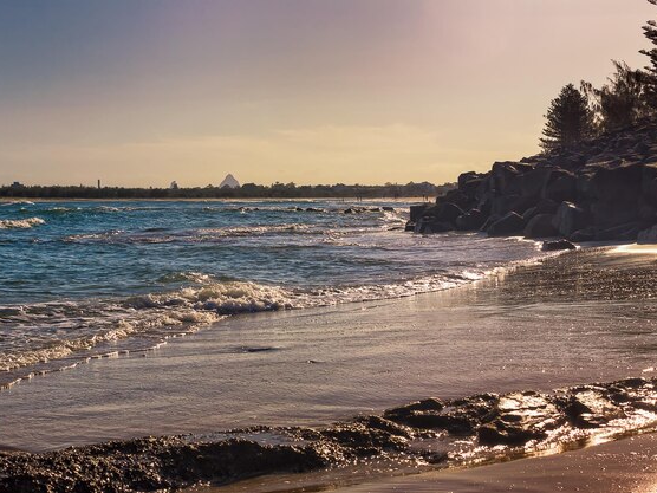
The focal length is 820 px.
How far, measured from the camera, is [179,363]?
7746 millimetres

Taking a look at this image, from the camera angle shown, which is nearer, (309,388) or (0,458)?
(0,458)

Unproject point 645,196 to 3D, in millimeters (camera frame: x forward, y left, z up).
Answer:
(22885, -8805, 1377)

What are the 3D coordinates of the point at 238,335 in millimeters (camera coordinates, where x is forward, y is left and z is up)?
(9708, 1066, -1045)

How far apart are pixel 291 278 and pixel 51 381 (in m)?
9.35

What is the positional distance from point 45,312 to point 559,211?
1892 cm

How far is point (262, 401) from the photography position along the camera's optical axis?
601 centimetres

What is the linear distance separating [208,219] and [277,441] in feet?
173

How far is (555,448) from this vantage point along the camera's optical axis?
4.56 m

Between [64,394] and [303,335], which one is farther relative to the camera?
[303,335]

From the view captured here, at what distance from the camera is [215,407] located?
586cm

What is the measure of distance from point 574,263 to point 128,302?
9505 mm

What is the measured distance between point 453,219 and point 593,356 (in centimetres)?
3022

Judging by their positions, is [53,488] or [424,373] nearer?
[53,488]

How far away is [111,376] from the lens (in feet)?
23.7

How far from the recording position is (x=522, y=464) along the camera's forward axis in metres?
4.27

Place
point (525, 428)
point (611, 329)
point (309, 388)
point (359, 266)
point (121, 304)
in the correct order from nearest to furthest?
1. point (525, 428)
2. point (309, 388)
3. point (611, 329)
4. point (121, 304)
5. point (359, 266)

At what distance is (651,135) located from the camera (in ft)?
105

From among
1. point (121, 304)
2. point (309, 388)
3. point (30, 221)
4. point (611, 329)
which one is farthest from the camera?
point (30, 221)

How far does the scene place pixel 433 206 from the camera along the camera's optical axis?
40.8 m

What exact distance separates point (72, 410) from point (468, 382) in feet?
9.75

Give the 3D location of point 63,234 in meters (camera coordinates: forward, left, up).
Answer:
(36.50, 11.77, 0.52)

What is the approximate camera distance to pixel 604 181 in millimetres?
24305
